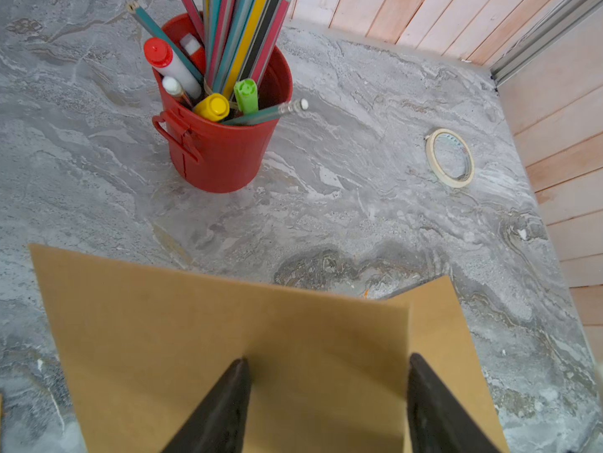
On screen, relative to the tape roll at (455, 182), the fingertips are lower.
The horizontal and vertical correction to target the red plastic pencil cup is 0.084 m to the left and 0.027 m up.
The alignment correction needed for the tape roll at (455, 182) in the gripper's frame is 0.192 m to the right and 0.070 m down.
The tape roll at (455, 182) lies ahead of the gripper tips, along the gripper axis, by 0.329 m.
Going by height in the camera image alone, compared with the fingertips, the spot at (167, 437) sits lower.
